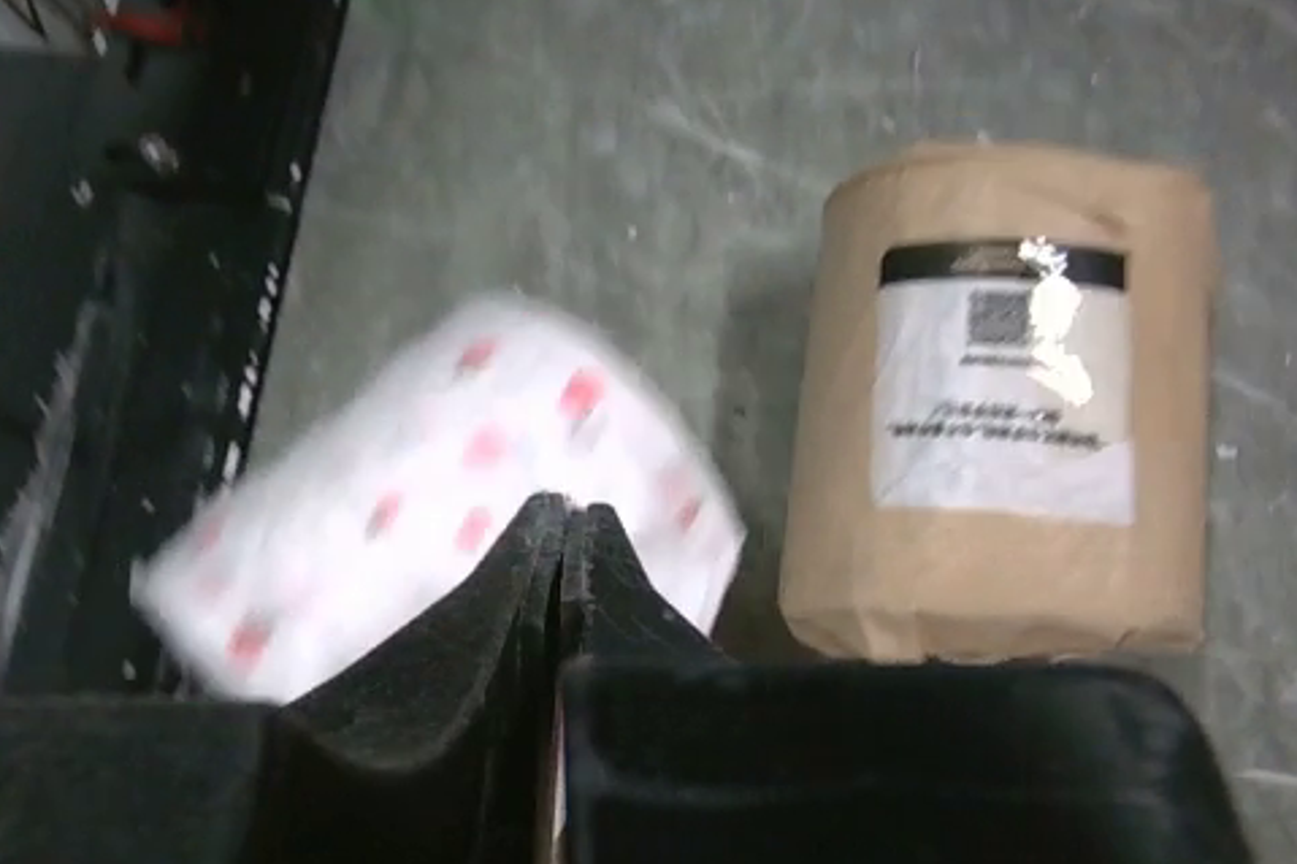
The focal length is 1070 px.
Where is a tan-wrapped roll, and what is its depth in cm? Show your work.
Pixel: (1000, 467)
Opposite edges: (801, 397), (1207, 412)
Apparent size = sqrt((1207 - 801)^2 + (412 - 397)^2) = 406 px
Actual size ≈ 10.1 cm
Depth = focal length * actual size / apparent size = 1070 * 10.1 / 406 = 26.6 cm
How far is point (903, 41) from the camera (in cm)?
38.4
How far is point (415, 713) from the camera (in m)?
0.081
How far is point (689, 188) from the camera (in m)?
0.375
